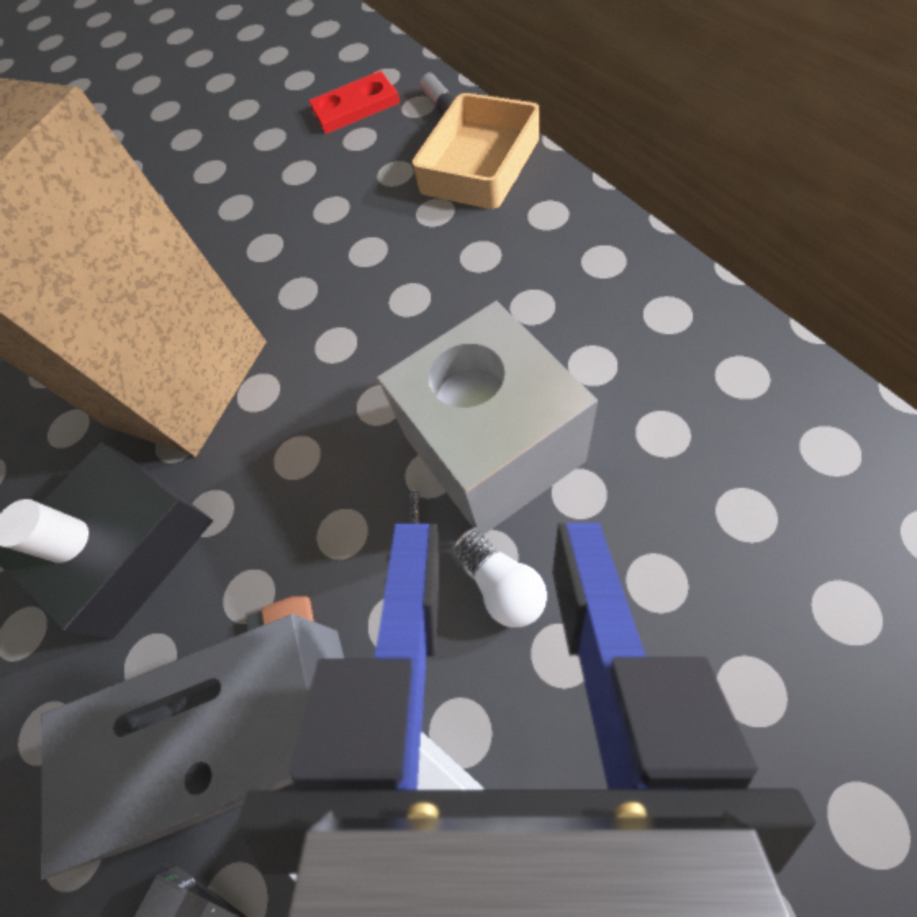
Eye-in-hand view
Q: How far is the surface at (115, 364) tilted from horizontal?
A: 90°.
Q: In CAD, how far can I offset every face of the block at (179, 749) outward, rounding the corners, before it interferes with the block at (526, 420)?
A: 3.3in.
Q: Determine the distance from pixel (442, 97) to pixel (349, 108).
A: 3.1in.
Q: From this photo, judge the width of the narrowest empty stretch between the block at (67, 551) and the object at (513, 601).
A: 5.4in.
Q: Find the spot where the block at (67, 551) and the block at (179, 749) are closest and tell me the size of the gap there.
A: 1.6in.
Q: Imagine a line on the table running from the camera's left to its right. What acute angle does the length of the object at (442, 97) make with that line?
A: 64°.
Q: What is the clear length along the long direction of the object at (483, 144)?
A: 3.1in.
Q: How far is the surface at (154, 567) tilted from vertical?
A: 0°.
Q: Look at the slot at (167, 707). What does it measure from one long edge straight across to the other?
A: 0.3in.
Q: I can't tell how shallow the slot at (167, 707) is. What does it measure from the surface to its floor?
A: 0.5in.
